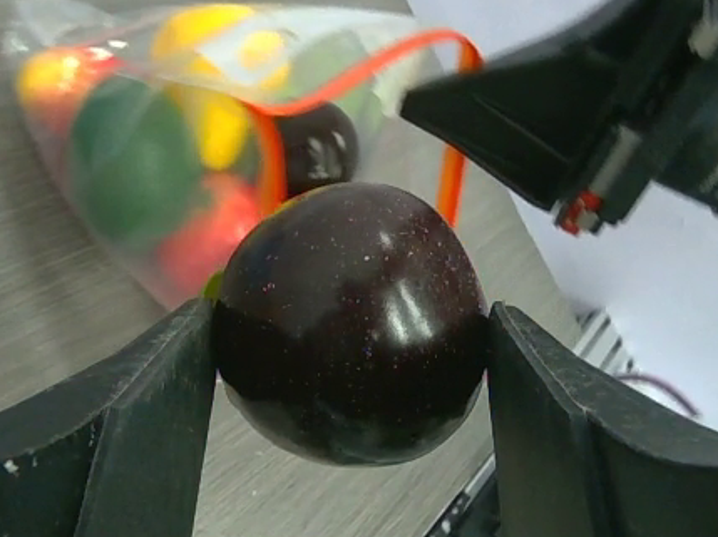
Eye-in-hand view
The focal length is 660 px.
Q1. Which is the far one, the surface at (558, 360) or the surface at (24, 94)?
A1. surface at (24, 94)

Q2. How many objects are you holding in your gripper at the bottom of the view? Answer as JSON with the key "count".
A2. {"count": 1}

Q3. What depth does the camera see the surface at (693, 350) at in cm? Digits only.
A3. 74

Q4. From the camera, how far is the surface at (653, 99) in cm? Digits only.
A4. 23

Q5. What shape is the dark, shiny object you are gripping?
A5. Roughly round, like a ball

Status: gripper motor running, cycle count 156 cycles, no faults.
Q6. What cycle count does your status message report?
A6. The status message reports 156 cycles.

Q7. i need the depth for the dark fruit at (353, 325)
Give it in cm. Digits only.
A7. 13

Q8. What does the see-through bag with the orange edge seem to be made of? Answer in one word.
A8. Plastic

